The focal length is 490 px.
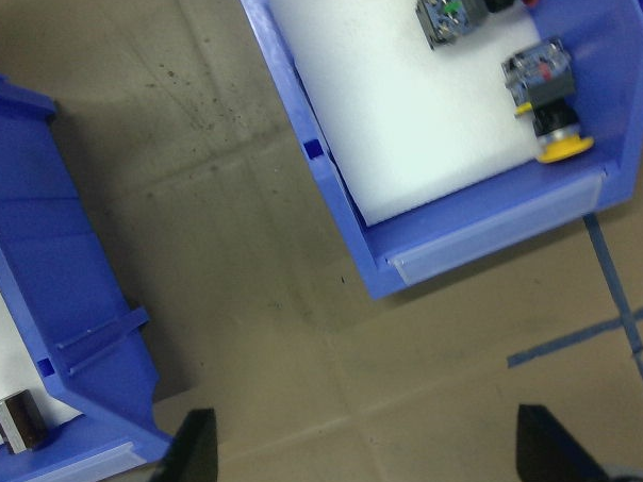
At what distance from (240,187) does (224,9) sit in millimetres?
143

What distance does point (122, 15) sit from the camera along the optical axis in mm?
402

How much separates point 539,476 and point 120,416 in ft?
0.95

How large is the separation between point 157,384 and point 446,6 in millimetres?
375

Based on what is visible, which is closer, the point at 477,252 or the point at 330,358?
the point at 477,252

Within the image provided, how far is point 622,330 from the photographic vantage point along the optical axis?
399 millimetres

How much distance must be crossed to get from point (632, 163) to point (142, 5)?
15.04 inches

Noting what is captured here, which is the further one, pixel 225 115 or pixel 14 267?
pixel 225 115

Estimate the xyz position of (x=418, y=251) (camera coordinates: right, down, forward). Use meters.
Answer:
(0.067, 0.007, 0.339)

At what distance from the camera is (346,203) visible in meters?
0.29

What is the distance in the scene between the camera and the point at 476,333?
1.335 feet

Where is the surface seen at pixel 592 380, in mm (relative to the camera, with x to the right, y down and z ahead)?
(225, 116, 405)

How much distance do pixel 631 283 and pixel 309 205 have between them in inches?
10.65

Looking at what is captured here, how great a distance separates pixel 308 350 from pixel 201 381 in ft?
0.32

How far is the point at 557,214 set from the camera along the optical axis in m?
0.33

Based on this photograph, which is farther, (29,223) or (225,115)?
(225,115)

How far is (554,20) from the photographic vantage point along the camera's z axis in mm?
330

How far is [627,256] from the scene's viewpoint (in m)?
0.39

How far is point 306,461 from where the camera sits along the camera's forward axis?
426mm

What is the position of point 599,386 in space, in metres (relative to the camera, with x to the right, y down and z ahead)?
(0.232, 0.121, 0.405)

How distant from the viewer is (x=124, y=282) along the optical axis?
0.42m
